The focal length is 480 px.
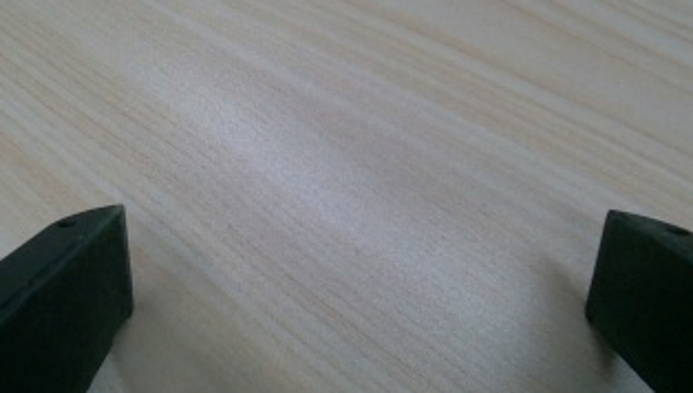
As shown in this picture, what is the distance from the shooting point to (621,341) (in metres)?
0.08

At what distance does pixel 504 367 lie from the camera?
9.5 centimetres

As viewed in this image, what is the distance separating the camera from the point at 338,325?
96mm

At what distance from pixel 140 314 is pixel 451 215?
0.228ft

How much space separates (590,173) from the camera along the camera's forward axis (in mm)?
116

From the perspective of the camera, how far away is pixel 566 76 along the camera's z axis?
0.13 m

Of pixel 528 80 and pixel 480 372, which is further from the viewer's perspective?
pixel 528 80

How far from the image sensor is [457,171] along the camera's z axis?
0.374 feet

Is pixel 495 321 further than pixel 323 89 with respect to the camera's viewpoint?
No

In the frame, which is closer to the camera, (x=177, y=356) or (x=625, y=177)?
(x=177, y=356)

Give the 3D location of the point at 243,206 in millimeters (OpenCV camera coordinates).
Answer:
(-23, 2, 106)

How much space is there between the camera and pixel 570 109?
0.408 ft

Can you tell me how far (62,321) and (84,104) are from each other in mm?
75

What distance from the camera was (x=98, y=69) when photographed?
0.397ft

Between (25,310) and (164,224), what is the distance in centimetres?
5.2

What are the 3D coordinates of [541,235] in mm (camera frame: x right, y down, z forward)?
(42, 8, 108)

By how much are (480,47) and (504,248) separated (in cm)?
5.8

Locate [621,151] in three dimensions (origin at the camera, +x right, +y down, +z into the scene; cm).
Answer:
(6.6, -1.1, 12.0)

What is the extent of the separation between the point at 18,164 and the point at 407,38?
0.10 metres

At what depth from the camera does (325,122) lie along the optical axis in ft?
0.39

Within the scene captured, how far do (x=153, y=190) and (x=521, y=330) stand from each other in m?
0.08
